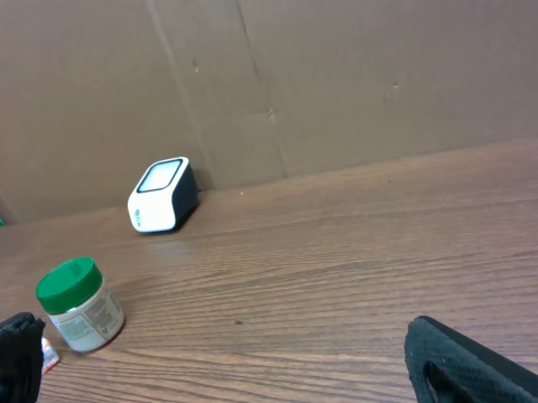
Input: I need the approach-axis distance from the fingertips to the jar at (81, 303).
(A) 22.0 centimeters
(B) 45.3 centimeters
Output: (A)
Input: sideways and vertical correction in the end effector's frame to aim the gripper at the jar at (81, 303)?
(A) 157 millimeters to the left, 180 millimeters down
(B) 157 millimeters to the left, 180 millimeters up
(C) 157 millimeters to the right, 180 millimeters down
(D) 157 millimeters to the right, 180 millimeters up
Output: (A)
